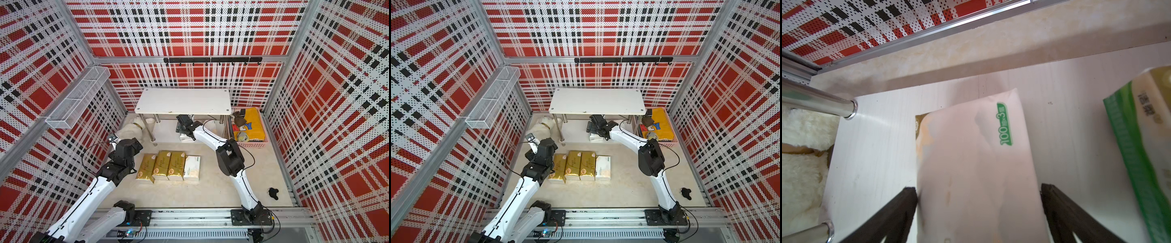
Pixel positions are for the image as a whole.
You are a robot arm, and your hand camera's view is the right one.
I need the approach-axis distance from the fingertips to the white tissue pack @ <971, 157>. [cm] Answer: 0.5 centimetres.
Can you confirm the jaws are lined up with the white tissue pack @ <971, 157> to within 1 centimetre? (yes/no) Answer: no
